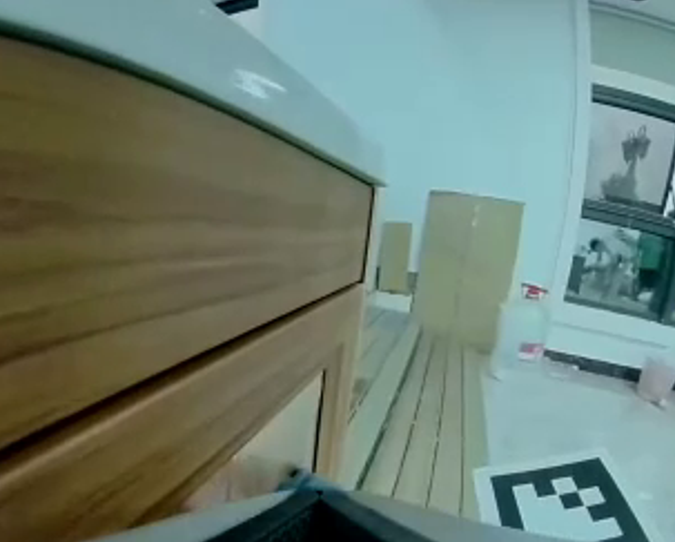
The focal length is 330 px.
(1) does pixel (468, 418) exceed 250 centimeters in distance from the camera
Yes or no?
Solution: no
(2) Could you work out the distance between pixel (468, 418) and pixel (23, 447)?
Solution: ~132.6 centimeters
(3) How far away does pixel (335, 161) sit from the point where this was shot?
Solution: ~17.3 centimeters
